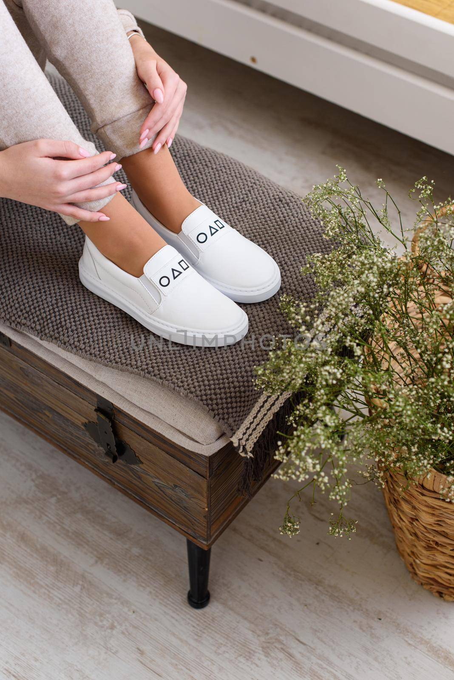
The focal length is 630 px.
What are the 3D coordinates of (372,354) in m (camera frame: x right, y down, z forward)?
(0.15, 0.01, 0.66)

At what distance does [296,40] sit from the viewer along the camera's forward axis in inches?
54.4

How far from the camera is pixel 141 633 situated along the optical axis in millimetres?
903

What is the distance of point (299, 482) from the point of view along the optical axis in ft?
3.44

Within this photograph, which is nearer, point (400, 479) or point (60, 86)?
point (400, 479)

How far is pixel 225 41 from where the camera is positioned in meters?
1.51

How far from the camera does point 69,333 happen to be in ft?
2.54

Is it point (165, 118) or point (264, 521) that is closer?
point (165, 118)

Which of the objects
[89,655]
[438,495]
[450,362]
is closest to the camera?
[450,362]

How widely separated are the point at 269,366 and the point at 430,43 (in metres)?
0.91

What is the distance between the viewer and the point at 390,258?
641mm

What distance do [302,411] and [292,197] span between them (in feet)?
1.36

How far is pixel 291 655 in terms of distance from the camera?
89 cm

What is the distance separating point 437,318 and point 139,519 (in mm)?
608

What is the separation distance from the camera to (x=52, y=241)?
0.88 metres

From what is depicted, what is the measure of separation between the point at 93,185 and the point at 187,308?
0.58ft

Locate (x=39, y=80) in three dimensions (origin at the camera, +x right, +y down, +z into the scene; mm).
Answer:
(-208, -287, 704)

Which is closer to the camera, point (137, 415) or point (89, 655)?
point (137, 415)

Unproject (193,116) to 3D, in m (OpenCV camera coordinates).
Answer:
(-0.08, -0.56, 1.60)

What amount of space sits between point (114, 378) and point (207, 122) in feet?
3.36

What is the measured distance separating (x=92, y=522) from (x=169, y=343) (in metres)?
0.40

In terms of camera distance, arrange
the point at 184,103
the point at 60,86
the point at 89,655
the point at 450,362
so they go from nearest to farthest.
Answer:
the point at 450,362 < the point at 89,655 < the point at 60,86 < the point at 184,103

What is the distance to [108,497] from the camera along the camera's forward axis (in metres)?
1.04
